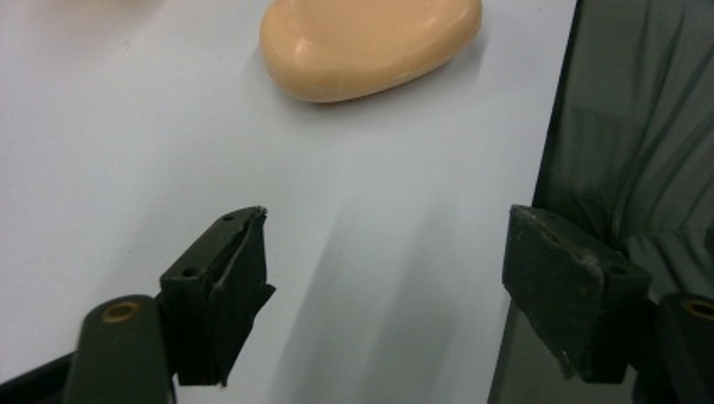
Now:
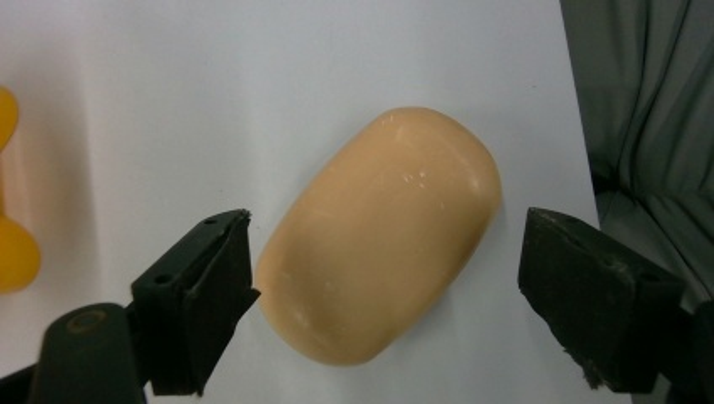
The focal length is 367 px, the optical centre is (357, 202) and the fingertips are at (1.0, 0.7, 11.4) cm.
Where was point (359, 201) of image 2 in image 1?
out of view
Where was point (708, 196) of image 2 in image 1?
[685, 236]
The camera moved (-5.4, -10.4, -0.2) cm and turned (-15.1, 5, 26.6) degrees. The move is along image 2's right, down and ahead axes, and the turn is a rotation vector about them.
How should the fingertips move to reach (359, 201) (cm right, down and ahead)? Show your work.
Same point in image 1: out of view, so can't triangulate
Estimated depth ≈ 12.1 cm
Right of the camera = (x − centre x) × depth ÷ focal length = (359 − 357) × 12.1 ÷ 367 = 0.1 cm
Down from the camera = (y − centre y) × depth ÷ focal length = (201 − 202) × 12.1 ÷ 367 = 0.0 cm
From the fingertips = (right, down, depth) − fingertips = (0.1, 0.0, 12.1) − (1.0, 0.7, 11.4) = (-0.9, -0.7, 0.7) cm
Between the fingers? maybe
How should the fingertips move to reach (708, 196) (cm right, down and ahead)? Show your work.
Same point in image 1: (685, 236)
Lens distortion: small
With the camera's turn undone = (685, 236) rotated by (15.1, -5, -26.6) degrees = (609, 0)
Disparity in y = 0 − 196 = -196 px
Pixels from centre = 0 − 202 = -202 px
Depth = (focal length × move down − pixels from centre × move ahead) ÷ disparity = (367 × (-10.4) − (-202) × (-0.2)) ÷ (-196) = (-3816.8 − 40.4) ÷ (-196) = -3857.2 ÷ (-196) = 19.7 cm
Right of the camera ≈ 19.0 cm
Down from the camera ≈ -0.3 cm
From the fingertips = (right, down, depth) − fingertips = (19.0, -0.3, 19.7) − (1.0, 0.7, 11.4) = (18.0, -1.0, 8.3) cm
Between the fingers? no
